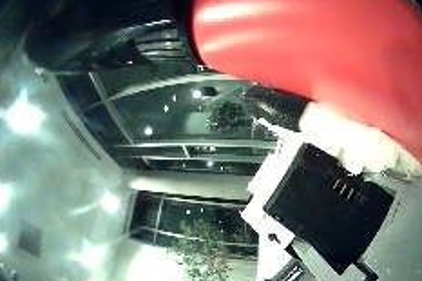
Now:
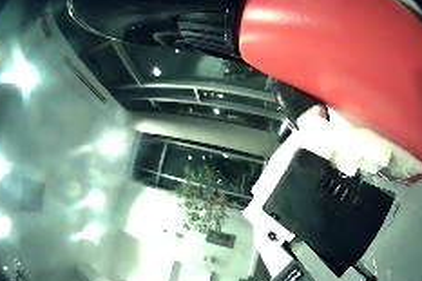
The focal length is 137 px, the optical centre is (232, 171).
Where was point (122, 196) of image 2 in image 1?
[119, 254]
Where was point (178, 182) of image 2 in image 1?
[176, 238]
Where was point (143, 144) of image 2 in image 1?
[140, 201]
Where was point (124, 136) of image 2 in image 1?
[120, 194]
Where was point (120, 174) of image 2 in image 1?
[117, 231]
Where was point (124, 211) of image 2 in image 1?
[122, 269]
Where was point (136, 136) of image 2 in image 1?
[132, 194]
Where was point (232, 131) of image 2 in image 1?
[224, 182]
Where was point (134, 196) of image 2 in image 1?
[132, 254]
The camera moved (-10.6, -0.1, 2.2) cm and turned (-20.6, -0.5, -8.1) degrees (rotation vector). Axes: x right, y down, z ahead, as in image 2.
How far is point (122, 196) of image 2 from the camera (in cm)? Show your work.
Same point in image 1: (119, 254)
Lens distortion: too large to triangulate
Depth ≈ 359.9 cm
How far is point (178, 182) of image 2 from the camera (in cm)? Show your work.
Same point in image 1: (176, 238)
Lens distortion: too large to triangulate
Depth ≈ 405.9 cm
